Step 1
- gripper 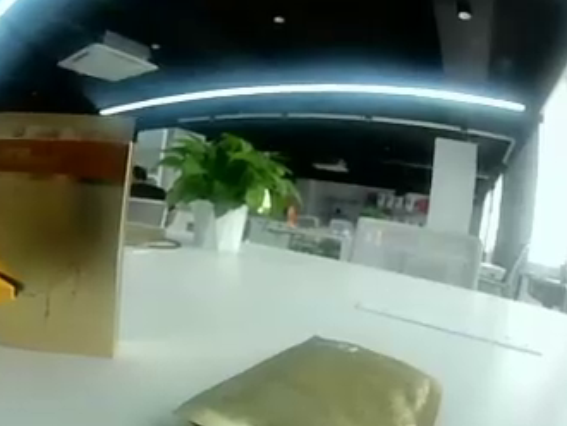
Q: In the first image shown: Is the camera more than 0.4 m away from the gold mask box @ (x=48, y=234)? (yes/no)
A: No.
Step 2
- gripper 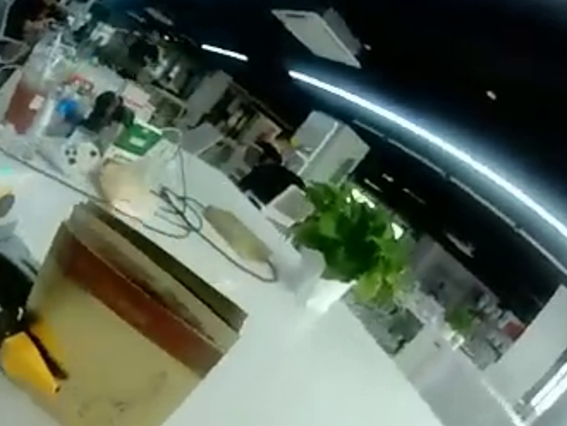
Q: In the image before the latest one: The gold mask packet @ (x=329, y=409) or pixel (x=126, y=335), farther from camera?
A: Pixel (x=126, y=335).
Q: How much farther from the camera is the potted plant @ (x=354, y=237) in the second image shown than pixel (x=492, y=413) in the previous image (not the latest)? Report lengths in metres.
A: 0.622 m.
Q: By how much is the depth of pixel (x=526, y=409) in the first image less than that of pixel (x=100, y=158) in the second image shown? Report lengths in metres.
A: 0.473 m.
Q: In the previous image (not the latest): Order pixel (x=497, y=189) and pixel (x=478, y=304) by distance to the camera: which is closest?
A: Pixel (x=478, y=304).
